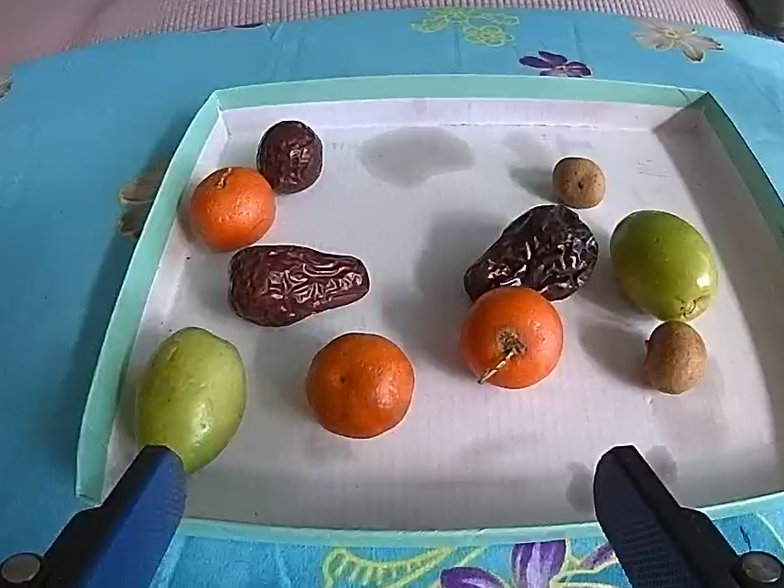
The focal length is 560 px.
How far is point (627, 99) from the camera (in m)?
0.28
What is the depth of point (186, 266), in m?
0.25
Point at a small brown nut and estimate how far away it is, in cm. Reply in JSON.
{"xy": [675, 357], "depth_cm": 18.0}
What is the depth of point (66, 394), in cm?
20.8
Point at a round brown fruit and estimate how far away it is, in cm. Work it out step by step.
Location: (288, 155)
Edge pixels: (257, 157), (322, 157)
Span in the image = 322 − 257 = 65 px
Real span ≈ 3.0 cm
Distance = focal length × real span ÷ span in the image = 560 × 3.0 ÷ 65 = 25.8 cm
